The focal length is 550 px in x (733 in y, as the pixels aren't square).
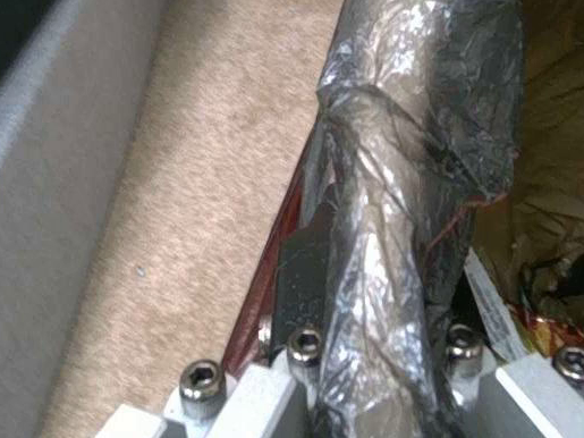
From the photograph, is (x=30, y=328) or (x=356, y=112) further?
(x=30, y=328)

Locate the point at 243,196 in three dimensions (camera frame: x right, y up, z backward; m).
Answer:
(-0.057, 0.020, -0.655)

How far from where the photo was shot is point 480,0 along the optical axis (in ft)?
0.413

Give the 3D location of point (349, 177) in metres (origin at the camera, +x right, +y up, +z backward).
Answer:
(0.012, 0.007, -0.115)

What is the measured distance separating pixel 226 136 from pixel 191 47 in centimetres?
17.1

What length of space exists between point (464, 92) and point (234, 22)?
74.8cm

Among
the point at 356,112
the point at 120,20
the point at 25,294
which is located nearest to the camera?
the point at 356,112

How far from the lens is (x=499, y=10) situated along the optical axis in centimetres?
12.8

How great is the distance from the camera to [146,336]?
58.7 cm

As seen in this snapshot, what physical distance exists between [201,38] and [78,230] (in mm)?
324

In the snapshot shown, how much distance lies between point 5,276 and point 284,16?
0.477 meters

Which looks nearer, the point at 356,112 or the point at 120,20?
the point at 356,112

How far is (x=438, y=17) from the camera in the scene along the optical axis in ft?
0.403

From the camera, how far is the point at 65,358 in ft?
1.933

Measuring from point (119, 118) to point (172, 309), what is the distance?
215 mm

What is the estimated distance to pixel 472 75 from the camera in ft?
0.411

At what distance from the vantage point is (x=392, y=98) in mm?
117

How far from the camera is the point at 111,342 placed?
1.942 feet

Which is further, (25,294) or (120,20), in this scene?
(120,20)

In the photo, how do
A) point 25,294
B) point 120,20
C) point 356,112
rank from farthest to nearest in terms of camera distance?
1. point 120,20
2. point 25,294
3. point 356,112

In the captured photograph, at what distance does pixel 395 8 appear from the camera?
0.126 m

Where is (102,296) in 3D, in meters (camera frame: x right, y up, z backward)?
(-0.208, -0.063, -0.621)

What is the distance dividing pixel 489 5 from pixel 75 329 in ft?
1.856
